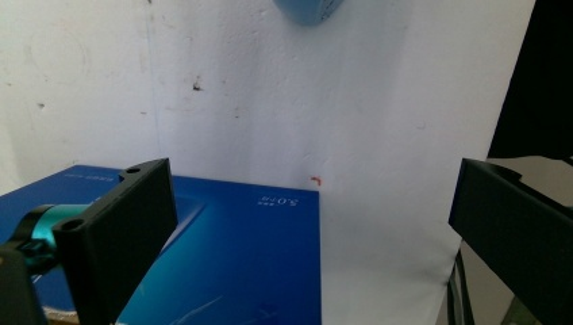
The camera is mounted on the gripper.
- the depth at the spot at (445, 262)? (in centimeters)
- ~29.7 centimeters
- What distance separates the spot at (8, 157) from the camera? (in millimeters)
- ~297 millimeters
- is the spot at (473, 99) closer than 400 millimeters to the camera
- yep
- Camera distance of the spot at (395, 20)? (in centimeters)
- ~22.8 centimeters
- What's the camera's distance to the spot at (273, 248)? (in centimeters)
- ~19.5 centimeters
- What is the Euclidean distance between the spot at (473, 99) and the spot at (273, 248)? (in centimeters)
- ~20.3 centimeters
